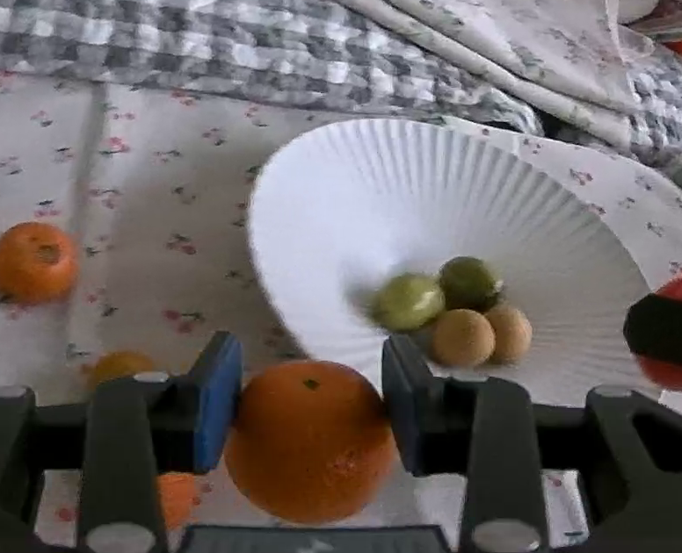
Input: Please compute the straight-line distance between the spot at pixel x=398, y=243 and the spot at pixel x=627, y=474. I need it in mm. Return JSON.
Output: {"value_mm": 273}
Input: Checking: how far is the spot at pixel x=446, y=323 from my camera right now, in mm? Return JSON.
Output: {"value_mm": 292}
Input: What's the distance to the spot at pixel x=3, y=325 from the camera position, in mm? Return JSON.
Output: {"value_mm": 242}
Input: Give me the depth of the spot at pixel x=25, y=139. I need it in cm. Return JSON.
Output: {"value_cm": 31.4}
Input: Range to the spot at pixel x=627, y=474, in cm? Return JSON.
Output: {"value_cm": 7.2}
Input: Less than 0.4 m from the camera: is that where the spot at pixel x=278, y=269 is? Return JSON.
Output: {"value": true}
